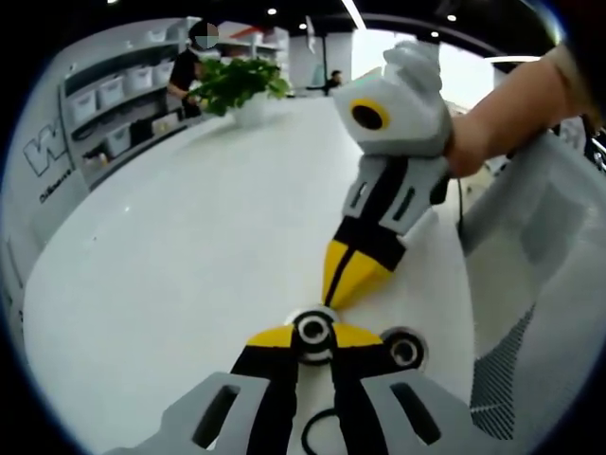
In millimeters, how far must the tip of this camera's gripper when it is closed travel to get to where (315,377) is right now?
39

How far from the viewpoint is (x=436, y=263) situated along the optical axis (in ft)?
0.582

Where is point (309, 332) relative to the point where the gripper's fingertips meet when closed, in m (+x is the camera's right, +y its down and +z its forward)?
(-0.004, 0.006, 0.006)

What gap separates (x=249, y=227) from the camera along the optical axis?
22.9 cm

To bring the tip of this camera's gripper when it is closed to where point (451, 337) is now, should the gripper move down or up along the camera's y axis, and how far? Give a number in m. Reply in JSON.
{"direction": "down", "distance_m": 0.027}

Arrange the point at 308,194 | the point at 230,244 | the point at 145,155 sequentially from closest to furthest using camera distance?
1. the point at 230,244
2. the point at 308,194
3. the point at 145,155

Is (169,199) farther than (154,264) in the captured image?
Yes

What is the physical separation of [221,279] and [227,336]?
0.058 meters

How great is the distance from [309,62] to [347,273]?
5215 mm

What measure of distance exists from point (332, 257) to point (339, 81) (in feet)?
14.750

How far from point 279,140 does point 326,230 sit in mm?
361

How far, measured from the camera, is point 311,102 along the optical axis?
3.825ft

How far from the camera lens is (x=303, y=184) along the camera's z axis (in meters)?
0.295

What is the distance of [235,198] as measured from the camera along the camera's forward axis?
27.7 cm

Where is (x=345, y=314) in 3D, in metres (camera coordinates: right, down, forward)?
(0.027, 0.063, 0.148)

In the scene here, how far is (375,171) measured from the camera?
6.03 inches

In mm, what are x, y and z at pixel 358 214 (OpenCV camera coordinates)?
(37, -15, 150)

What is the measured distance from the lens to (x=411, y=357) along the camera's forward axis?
3.93 inches

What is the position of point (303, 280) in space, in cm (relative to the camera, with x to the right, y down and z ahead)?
(-0.6, 4.0, 17.3)

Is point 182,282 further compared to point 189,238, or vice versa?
point 189,238

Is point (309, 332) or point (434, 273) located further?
point (434, 273)

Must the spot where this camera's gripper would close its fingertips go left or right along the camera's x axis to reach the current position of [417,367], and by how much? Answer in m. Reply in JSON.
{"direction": "right", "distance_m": 0.064}

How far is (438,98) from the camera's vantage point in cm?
9.2

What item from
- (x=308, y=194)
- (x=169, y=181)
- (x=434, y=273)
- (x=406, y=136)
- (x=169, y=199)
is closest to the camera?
(x=406, y=136)

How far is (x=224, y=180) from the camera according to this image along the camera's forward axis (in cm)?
32.4

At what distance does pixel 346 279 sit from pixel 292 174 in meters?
0.233

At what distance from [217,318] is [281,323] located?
55mm
